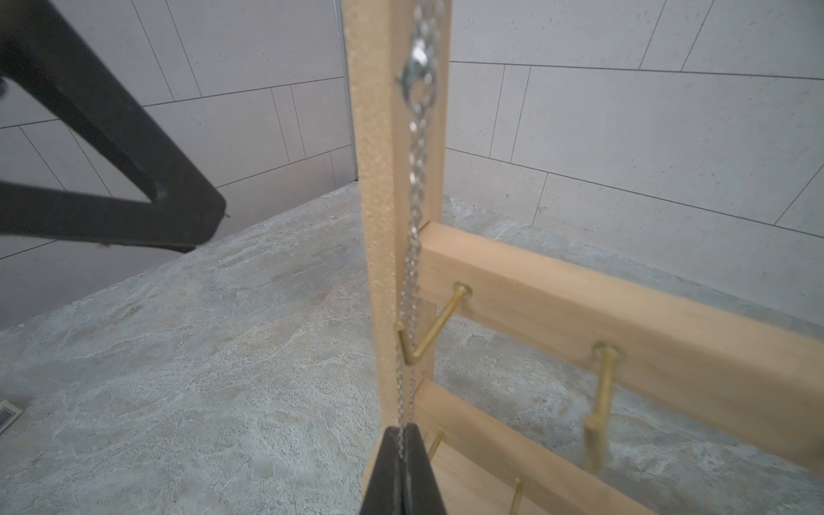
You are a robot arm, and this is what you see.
Report the horizontal and vertical correction that brings the gripper in line with the brass hook @ (461, 288). Tell me briefly. -> The move is 1.8cm right and 4.4cm up.
